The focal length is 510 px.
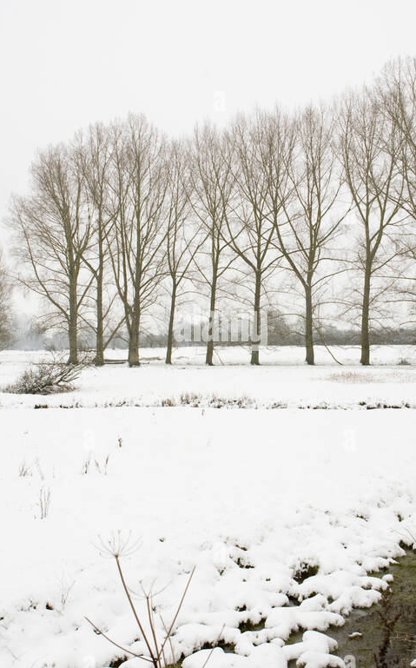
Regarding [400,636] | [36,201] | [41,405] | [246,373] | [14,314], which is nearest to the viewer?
[400,636]

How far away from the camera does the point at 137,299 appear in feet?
95.6

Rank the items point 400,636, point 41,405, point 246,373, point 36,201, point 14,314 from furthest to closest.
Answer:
point 14,314, point 36,201, point 246,373, point 41,405, point 400,636

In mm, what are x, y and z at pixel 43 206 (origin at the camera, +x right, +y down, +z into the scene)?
(-9196, -7091, 29222)

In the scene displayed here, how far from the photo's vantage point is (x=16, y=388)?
1916 cm

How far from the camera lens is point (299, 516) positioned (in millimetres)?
6307

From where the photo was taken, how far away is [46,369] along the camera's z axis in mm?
19061

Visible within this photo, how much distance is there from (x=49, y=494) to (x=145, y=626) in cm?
277

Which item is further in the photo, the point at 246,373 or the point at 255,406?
the point at 246,373

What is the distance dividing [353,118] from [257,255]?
315 inches

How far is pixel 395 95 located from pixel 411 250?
704 centimetres

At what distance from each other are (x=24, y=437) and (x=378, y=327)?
20.3 metres

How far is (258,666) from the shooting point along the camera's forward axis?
11.7 feet

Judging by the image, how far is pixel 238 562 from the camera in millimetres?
5338

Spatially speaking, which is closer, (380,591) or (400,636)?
(400,636)

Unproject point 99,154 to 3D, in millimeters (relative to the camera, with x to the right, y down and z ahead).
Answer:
(-5976, -9846, 28862)

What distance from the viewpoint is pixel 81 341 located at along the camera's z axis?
31.7 m

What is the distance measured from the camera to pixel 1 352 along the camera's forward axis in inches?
2232

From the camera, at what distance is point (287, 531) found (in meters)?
5.99

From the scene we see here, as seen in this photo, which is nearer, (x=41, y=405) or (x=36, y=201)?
(x=41, y=405)

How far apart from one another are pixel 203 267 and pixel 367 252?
9.25 m

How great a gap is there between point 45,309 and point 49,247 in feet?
11.8

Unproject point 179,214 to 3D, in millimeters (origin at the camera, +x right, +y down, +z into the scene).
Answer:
(-1617, -6744, 29368)
